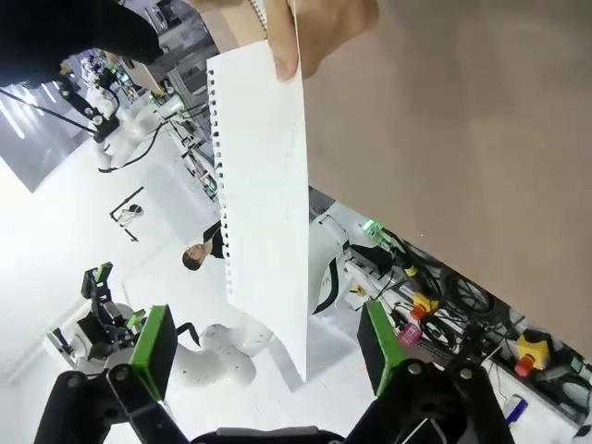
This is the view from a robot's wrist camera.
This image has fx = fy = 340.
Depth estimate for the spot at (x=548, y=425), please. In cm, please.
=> 66.5 centimetres
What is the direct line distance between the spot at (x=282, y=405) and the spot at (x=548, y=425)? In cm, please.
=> 91.5 centimetres
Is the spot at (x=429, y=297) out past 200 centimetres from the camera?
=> no
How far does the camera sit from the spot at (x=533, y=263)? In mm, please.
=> 341 millimetres
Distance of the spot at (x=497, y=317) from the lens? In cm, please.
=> 70.8 centimetres
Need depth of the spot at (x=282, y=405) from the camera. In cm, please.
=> 110.5 centimetres
